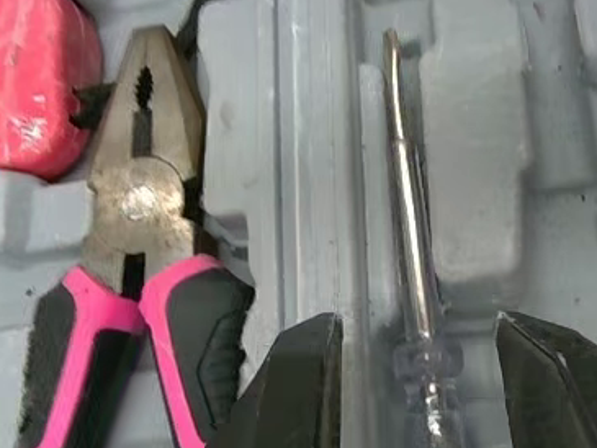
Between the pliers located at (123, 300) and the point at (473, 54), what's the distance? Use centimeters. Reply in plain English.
Taking depth into account, the pliers located at (123, 300) and the point at (473, 54) are 8.6 cm apart.

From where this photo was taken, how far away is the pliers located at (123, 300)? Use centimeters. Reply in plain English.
The pliers located at (123, 300) sits 13.5 cm from the camera.

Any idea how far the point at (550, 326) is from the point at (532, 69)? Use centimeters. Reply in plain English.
The distance separating the point at (550, 326) and the point at (532, 69) is roughly 6.1 cm.

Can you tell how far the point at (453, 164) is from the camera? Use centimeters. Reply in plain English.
In this image, the depth of the point at (453, 164) is roughly 12.0 cm.

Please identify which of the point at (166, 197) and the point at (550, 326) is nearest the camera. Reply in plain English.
Weighing the point at (166, 197) against the point at (550, 326) for camera distance, the nearer is the point at (550, 326).

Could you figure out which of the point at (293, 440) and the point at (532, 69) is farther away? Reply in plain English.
Ranking the point at (293, 440) and the point at (532, 69) by depth, the farther comes out as the point at (532, 69).

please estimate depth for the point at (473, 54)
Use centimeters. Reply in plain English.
The estimated depth of the point at (473, 54) from the camera is 12.5 cm.

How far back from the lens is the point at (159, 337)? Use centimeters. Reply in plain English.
The point at (159, 337) has a depth from the camera of 12.5 cm.

